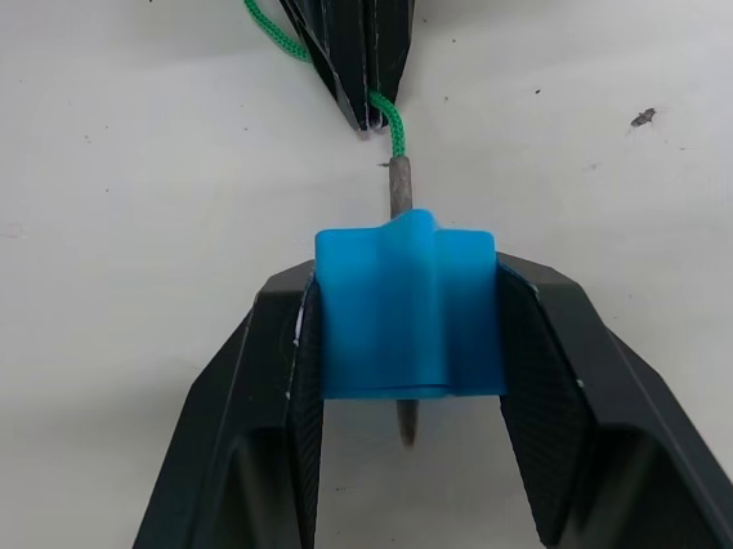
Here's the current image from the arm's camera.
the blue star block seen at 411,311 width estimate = 2.8 cm
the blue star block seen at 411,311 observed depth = 7.8 cm
